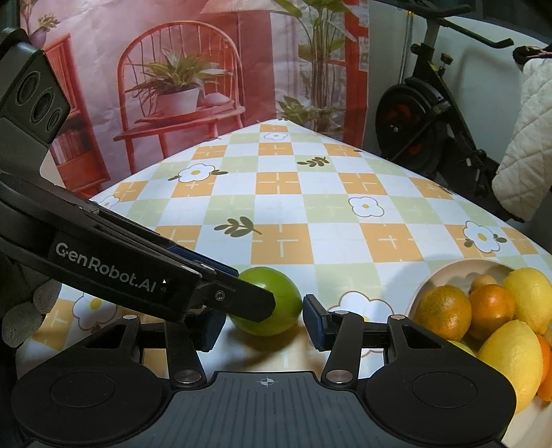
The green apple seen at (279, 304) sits 13.6cm from the camera.
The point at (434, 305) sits 13.7cm from the camera.
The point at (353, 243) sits 23.5cm from the camera.
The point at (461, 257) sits 20.7cm from the camera.
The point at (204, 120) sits 79.5cm from the camera.
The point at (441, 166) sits 88.9cm from the camera.
